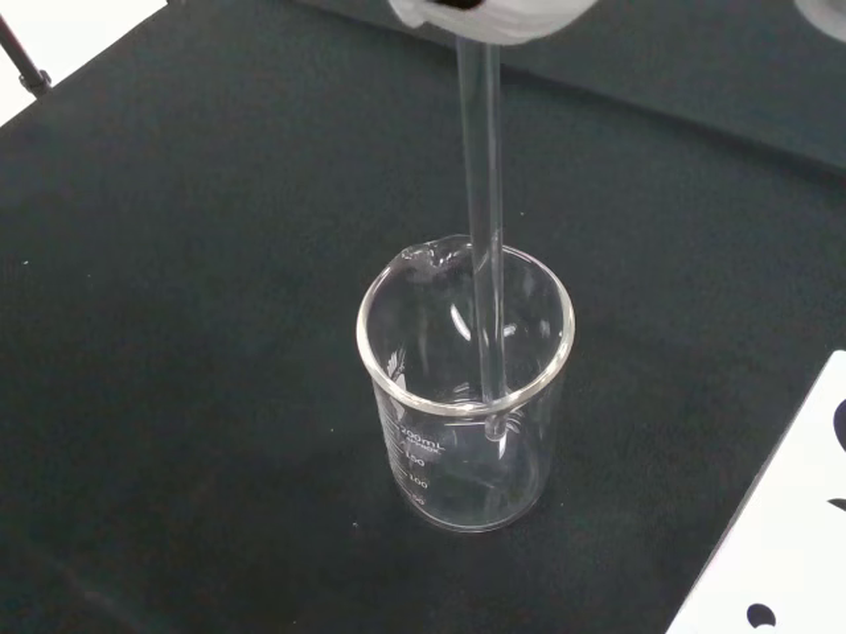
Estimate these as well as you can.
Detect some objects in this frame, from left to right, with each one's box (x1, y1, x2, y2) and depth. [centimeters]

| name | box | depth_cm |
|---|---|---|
| clear glass beaker | [357, 235, 575, 532] | 27.0 |
| white board with black markings | [668, 351, 846, 634] | 30.2 |

